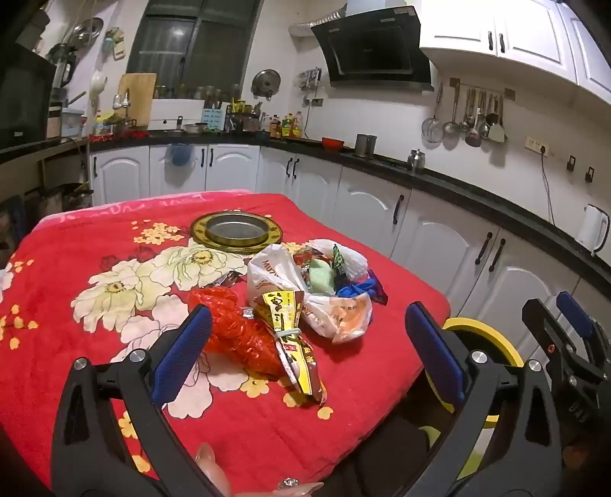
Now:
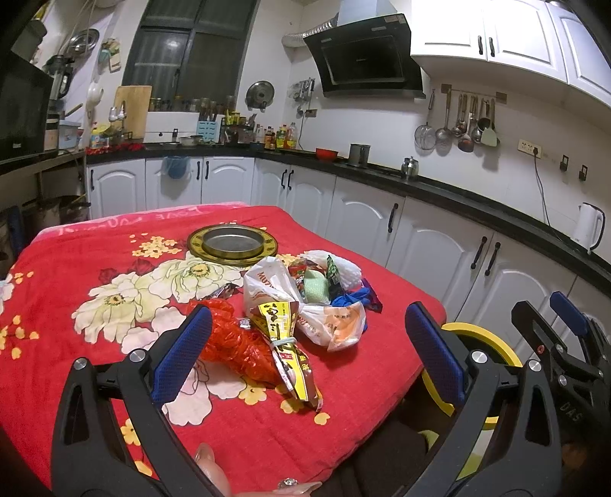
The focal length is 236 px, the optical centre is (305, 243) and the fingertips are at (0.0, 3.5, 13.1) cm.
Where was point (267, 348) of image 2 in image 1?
[270, 338]
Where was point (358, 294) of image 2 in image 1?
[364, 285]
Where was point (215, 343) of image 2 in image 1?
[217, 333]
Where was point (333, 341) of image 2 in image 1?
[338, 333]
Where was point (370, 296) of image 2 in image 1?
[376, 287]
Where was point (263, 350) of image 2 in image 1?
[267, 341]
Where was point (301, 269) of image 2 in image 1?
[306, 258]
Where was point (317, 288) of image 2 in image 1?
[323, 278]
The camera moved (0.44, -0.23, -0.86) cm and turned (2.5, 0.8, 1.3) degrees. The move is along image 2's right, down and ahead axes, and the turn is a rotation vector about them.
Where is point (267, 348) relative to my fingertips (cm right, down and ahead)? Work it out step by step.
Match in image 1: (270, 338)
Lens distortion: small
With the camera's turn undone = (270, 338) rotated by (-2.5, -0.8, -1.3) degrees = (268, 351)
Shift in y = 351 - 348 = 3 px, too small to triangulate
Estimated depth: about 23.2 cm
Right of the camera: about -4.1 cm
Down from the camera: about 11.1 cm
From the fingertips = (right, down, depth) - fingertips = (-4.1, 11.1, 23.2) - (0.0, 3.5, 13.1) = (-4.1, 7.6, 10.1) cm
Between the fingers? no
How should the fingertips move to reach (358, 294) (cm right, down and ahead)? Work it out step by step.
Match in image 1: (364, 285)
Lens distortion: small
With the camera's turn undone = (364, 285) rotated by (-2.5, -0.8, -1.3) degrees = (362, 294)
Shift in x = 362 - 358 = 4 px, too small to triangulate
Estimated depth: about 35.3 cm
Right of the camera: about 8.2 cm
Down from the camera: about 7.9 cm
From the fingertips = (right, down, depth) - fingertips = (8.2, 7.9, 35.3) - (0.0, 3.5, 13.1) = (8.2, 4.4, 22.2) cm
Between the fingers? no
